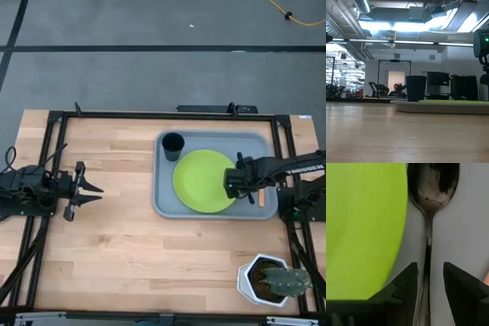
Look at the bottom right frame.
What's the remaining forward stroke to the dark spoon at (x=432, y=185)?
About 3.3 cm
